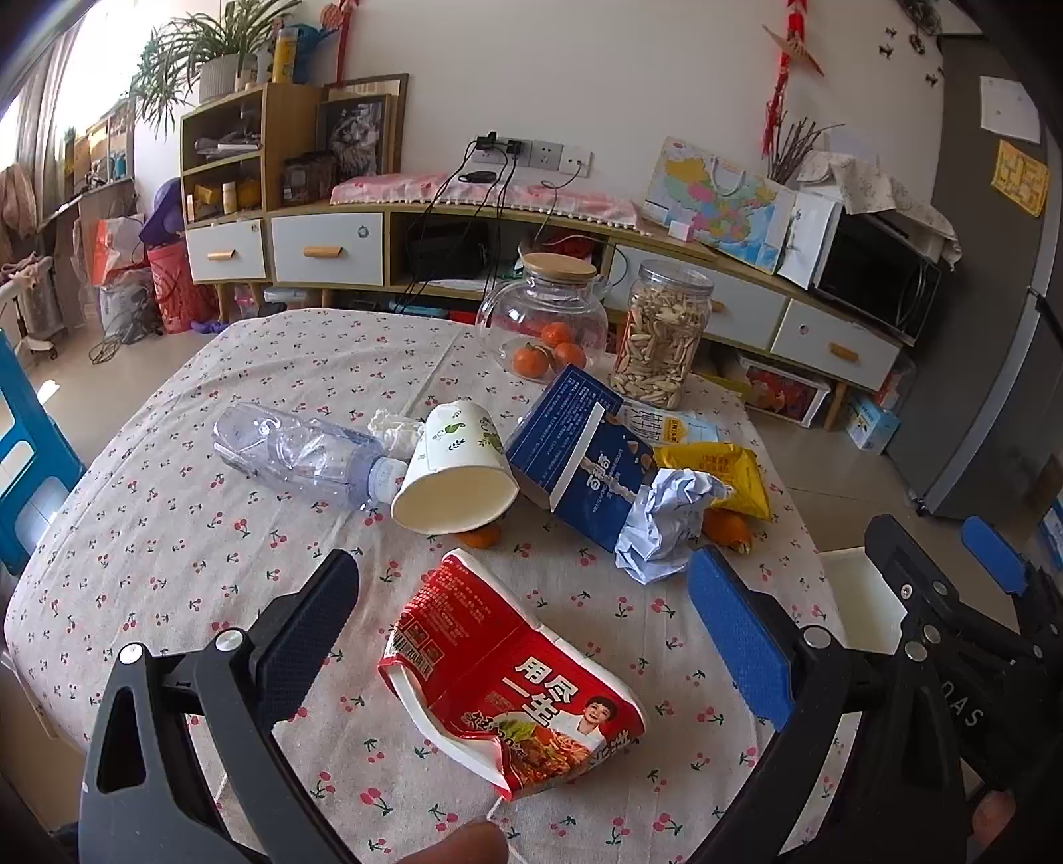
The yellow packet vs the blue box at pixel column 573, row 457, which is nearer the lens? The blue box.
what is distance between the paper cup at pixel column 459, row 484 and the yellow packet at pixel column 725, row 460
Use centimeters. 23.1 cm.
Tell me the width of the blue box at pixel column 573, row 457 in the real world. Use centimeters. 9.8 cm.
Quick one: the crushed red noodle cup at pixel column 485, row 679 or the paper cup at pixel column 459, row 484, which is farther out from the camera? The paper cup.
